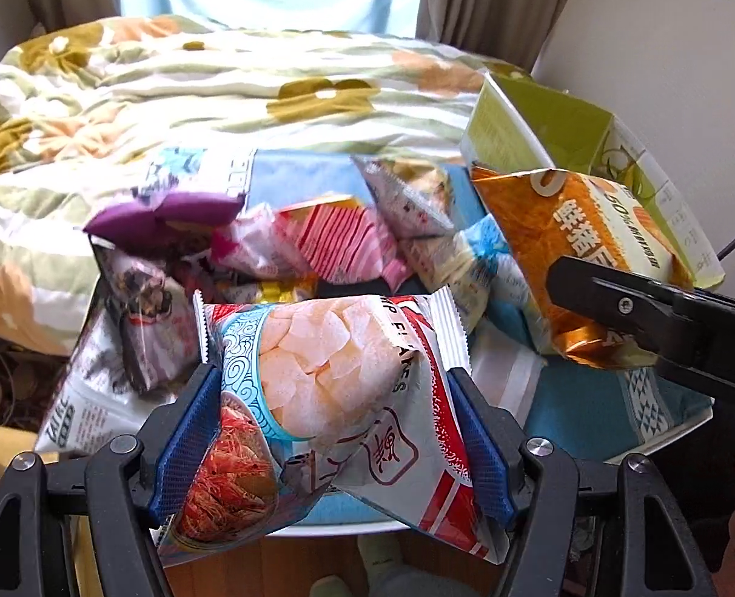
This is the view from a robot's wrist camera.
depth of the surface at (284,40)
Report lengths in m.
About 0.941 metres.
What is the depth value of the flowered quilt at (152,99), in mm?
The camera is 741 millimetres from the flowered quilt at (152,99).
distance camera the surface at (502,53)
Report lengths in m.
Its depth is about 1.313 metres.
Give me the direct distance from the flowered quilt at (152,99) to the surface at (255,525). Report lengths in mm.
They're about 1012 millimetres apart.
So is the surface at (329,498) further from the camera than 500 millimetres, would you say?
No.
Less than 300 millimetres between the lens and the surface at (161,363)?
Yes.
